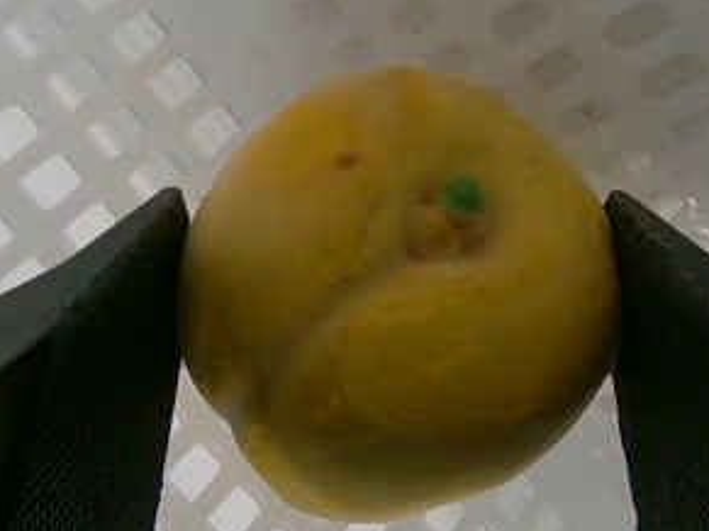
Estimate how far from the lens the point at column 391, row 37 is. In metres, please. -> Depth: 0.155 m.
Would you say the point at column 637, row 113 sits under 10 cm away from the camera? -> No.
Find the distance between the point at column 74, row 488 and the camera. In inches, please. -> Approximately 3.8 in.
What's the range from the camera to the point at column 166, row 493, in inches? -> The point at column 166, row 493 sits about 6.3 in away.
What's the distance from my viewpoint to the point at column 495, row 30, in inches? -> Depth: 5.7 in.
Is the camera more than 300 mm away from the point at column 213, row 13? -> No.
